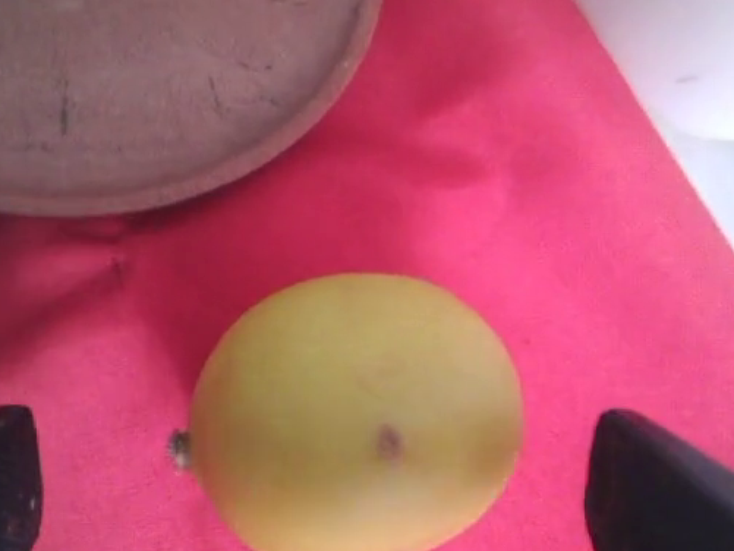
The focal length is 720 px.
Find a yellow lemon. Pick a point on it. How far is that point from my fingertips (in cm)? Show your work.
Where the fingertips would meet: at (308, 450), depth ≈ 12.0 cm
Yellow lemon: at (359, 421), depth ≈ 11.4 cm
Forward = object depth - fingertip depth = 11.4 - 12.0 = -0.6 cm
Right of the fingertips ≈ 0.8 cm
Down from the fingertips ≈ -0.6 cm
Straight-line distance = sqrt(forward^2 + right^2 + down^2) = sqrt((-0.6)^2 + 0.8^2 + (-0.6)^2) = 1.2 cm
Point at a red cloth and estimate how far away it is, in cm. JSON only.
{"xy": [491, 156], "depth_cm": 18.3}
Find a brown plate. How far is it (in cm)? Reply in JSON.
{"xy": [97, 54], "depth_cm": 17.3}
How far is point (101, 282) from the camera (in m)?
0.160
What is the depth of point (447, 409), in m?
0.117
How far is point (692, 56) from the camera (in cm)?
17.1
